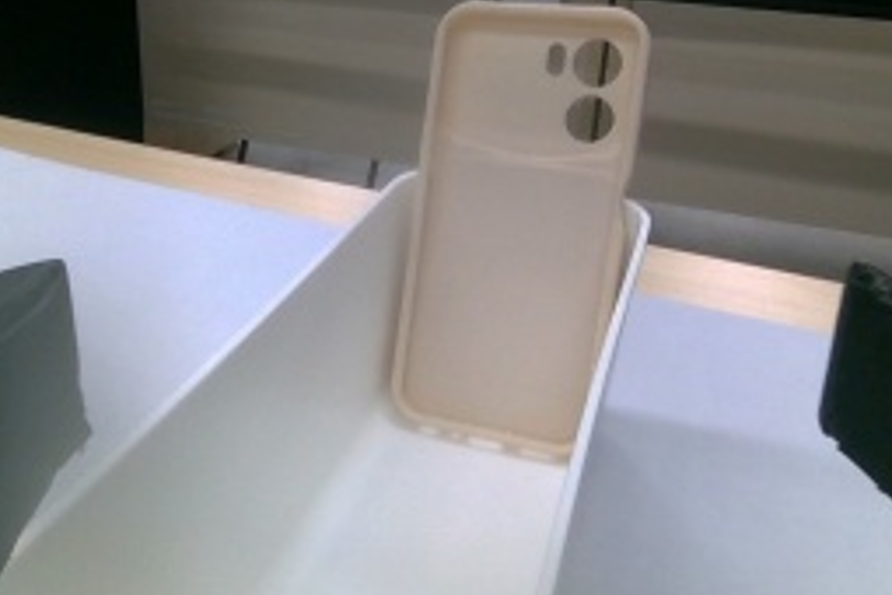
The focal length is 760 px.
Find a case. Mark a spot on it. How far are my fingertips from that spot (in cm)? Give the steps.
Where the fingertips would meet: pixel (439, 291), depth ~ 11.2 cm
Case: pixel (522, 225), depth ~ 29.7 cm
Forward = object depth - fingertip depth = 29.7 - 11.2 = 18.5 cm
Right of the fingertips ~ 4.7 cm
Down from the fingertips ~ -1.2 cm
Total distance = sqrt(forward**2 + right**2 + down**2) = sqrt(18.5**2 + 4.7**2 + (-1.2)**2) = 19.1 cm
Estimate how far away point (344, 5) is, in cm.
157.2
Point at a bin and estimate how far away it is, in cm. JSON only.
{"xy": [243, 393], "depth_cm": 20.8}
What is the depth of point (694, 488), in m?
0.292
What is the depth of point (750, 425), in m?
0.323
